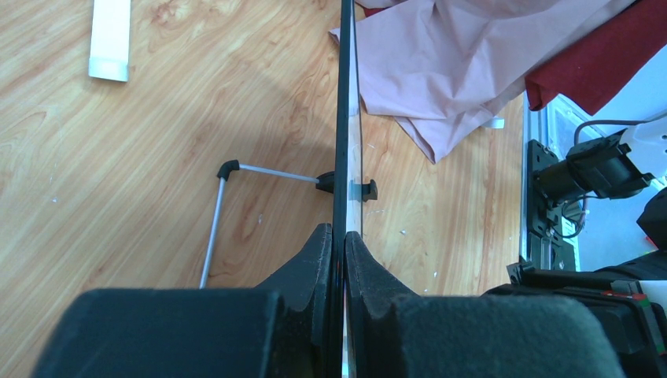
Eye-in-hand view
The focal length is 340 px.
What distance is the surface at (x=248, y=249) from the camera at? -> The camera is 31.7 centimeters from the surface at (x=248, y=249).
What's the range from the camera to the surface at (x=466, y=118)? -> The surface at (x=466, y=118) sits about 49.4 centimeters away.
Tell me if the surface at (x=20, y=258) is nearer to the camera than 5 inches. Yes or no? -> no
